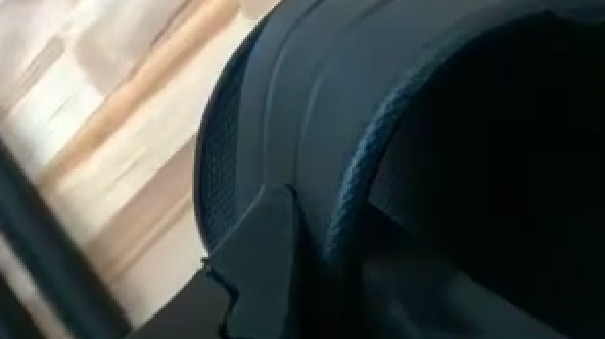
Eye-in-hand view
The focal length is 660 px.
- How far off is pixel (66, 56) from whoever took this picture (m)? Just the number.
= 0.319
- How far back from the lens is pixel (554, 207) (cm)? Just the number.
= 15.5
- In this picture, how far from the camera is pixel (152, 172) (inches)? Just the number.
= 12.4
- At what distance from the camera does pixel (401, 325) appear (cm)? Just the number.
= 6.7
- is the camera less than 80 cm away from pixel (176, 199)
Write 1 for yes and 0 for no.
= 1
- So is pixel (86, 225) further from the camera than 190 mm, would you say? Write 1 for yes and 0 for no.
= 1
